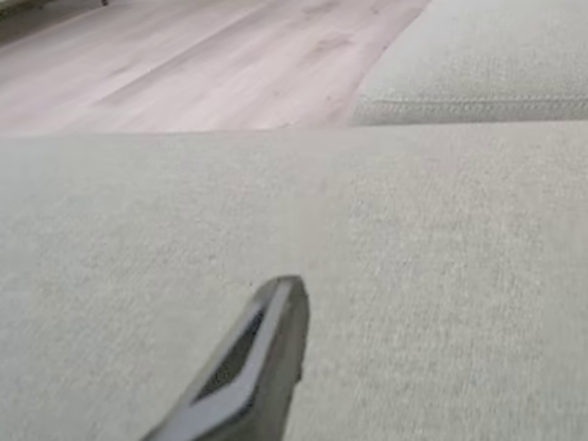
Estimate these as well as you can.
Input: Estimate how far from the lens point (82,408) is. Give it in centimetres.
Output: 27.9 cm
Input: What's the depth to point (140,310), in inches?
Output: 12.7 in
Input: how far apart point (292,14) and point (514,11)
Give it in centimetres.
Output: 186.1 cm
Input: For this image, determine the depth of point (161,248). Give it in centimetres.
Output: 36.6 cm
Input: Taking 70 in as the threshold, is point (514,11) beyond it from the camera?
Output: no
